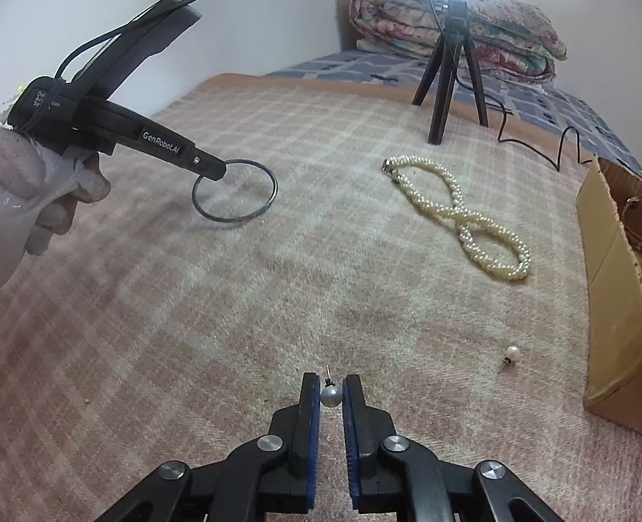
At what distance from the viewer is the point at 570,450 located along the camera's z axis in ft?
0.340

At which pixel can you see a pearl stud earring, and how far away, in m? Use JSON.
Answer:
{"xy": [331, 395], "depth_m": 0.112}

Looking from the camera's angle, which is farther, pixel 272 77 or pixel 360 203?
pixel 272 77

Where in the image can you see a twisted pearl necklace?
(464, 219)

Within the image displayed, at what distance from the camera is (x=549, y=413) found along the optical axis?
0.120m

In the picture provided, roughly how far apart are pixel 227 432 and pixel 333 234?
144mm

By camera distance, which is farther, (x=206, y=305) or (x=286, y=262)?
(x=286, y=262)

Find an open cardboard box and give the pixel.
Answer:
(631, 301)

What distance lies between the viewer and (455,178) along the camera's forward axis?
0.274 metres

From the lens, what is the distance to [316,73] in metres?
0.679

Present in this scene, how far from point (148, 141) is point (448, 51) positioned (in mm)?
347

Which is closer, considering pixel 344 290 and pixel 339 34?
pixel 344 290

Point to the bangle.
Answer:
(267, 173)

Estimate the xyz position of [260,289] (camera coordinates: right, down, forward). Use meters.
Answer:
(-0.036, 0.017, 0.188)

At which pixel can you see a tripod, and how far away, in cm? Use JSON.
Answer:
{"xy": [449, 76], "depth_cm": 31.2}

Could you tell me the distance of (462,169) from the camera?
0.289m

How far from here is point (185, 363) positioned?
0.508ft

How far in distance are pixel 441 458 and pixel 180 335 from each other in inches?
6.07

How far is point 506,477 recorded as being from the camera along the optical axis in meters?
0.054

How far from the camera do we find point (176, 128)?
0.413 meters

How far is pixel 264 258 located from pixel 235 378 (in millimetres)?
84

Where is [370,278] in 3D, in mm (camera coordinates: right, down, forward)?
(30, 10, 190)
